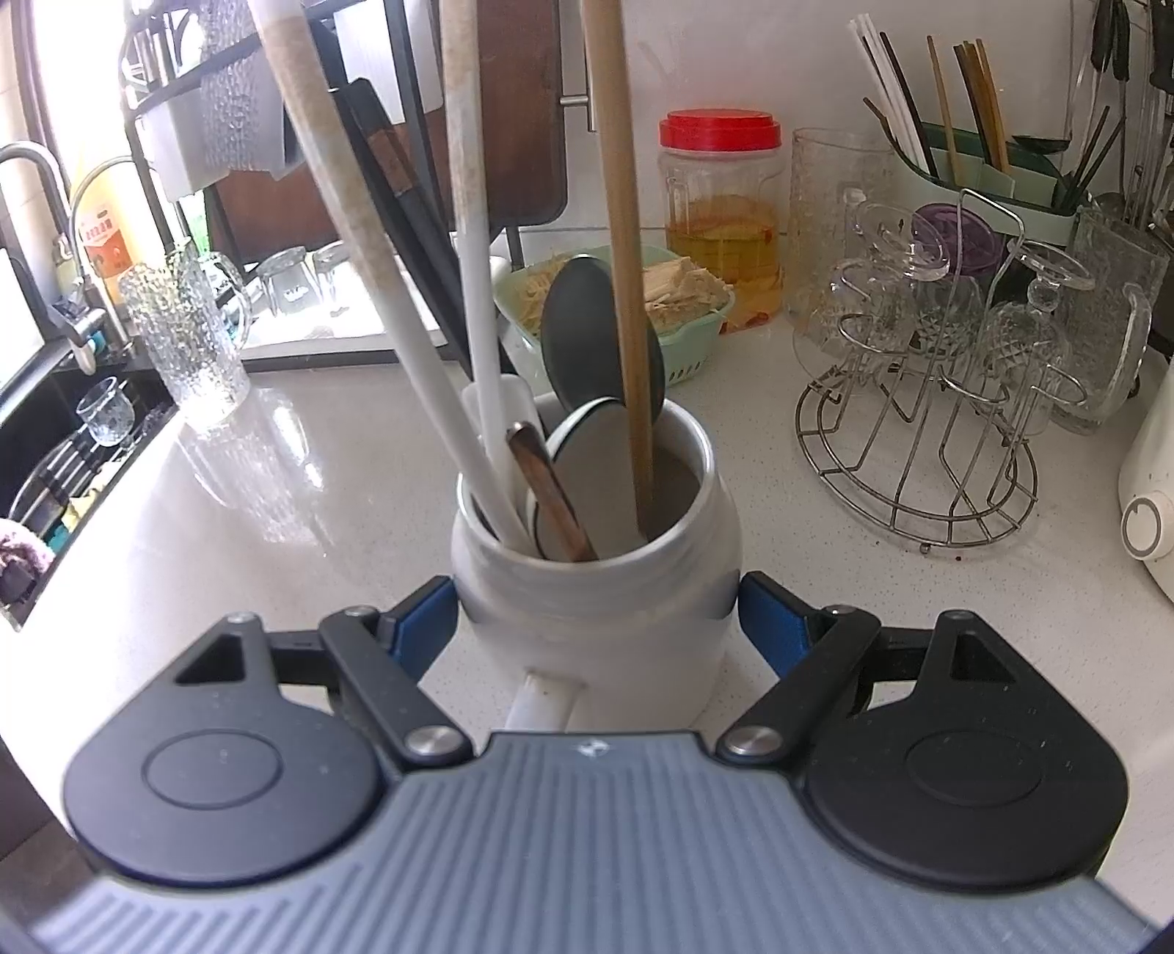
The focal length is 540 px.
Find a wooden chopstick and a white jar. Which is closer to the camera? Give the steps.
Wooden chopstick: at (943, 100), depth ≈ 28.4 cm
White jar: at (617, 643), depth ≈ 10.9 cm
Depths: 10.9 < 28.4
Closer: white jar
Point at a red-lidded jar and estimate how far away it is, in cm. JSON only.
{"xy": [719, 157], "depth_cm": 33.0}
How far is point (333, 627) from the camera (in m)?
0.080
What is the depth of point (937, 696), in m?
0.055
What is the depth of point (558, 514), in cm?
10.5
